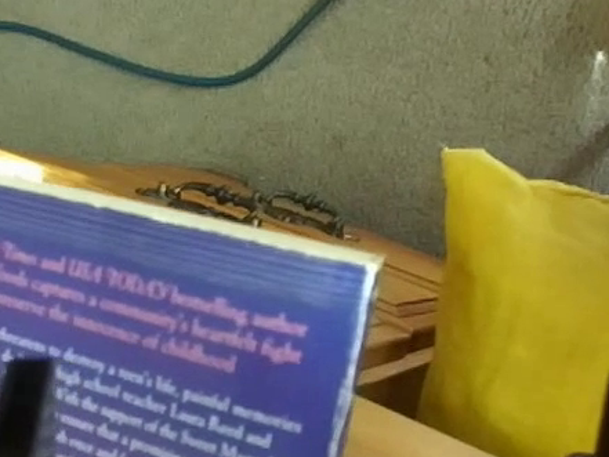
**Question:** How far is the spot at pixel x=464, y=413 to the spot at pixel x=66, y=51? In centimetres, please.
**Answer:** 82.3 centimetres

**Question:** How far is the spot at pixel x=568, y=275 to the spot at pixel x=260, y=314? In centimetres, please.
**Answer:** 29.3 centimetres

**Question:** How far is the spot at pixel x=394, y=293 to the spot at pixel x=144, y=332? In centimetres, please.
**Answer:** 45.0 centimetres

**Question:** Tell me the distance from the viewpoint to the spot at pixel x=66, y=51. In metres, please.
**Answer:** 1.144 metres

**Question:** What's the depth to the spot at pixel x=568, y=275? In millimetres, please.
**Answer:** 450 millimetres

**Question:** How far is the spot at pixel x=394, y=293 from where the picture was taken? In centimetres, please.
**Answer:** 63.1 centimetres

